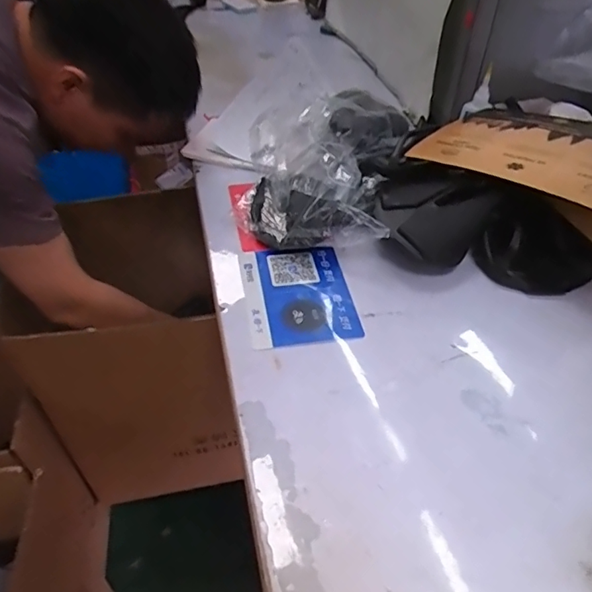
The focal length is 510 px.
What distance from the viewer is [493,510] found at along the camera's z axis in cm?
40.2

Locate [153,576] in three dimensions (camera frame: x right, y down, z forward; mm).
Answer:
(-295, 580, 1045)

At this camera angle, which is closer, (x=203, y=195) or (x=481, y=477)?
(x=481, y=477)

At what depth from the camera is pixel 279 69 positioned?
29.55 inches

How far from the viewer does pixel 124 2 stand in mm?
601

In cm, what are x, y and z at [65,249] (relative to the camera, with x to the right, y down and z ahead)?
(-30.1, -6.0, 66.1)

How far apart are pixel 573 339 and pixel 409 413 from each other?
220 mm

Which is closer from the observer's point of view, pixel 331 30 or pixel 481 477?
pixel 481 477

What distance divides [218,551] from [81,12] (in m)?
0.98

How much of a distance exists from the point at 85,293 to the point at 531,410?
581 mm

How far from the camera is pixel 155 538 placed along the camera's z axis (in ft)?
3.58

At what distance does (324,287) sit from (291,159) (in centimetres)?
16.4

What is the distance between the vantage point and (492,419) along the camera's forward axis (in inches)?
18.31

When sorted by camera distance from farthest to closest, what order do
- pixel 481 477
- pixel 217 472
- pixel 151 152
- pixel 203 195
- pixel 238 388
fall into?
pixel 151 152
pixel 217 472
pixel 203 195
pixel 238 388
pixel 481 477

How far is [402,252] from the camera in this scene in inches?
22.98

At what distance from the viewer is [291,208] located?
0.62 m

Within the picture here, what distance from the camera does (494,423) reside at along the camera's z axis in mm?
462

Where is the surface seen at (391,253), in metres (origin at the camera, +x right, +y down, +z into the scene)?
(0.111, -0.050, 0.588)

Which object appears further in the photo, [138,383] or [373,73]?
[373,73]

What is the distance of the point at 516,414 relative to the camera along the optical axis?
47.1 cm

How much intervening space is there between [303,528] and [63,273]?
1.551 feet

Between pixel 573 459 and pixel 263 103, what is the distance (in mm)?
612

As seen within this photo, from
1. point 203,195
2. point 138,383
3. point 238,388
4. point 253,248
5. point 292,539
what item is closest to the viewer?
point 292,539
